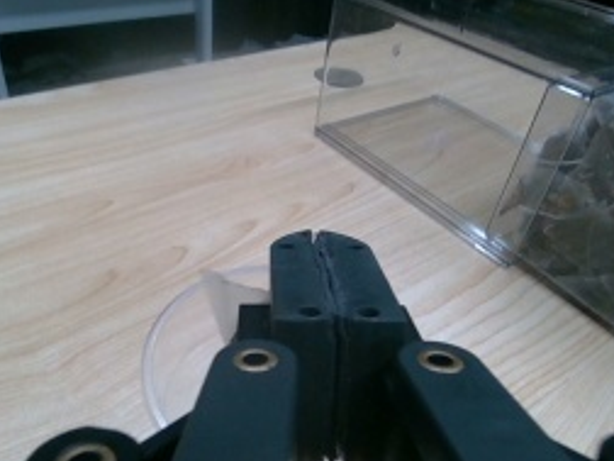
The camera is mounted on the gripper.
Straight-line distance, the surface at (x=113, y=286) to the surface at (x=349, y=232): fourteen centimetres.
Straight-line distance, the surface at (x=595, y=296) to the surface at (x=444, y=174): eleven centimetres.
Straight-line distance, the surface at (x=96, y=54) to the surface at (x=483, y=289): two hundred nine centimetres.
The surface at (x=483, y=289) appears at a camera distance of thirty-one centimetres.
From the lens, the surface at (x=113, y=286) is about twenty-seven centimetres away.
